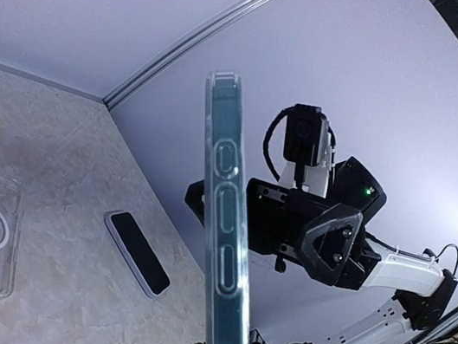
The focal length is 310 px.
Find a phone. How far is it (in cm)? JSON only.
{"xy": [132, 245], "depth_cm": 47.8}
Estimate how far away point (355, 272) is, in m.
0.32
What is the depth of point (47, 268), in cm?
30.5
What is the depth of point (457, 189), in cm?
63.3
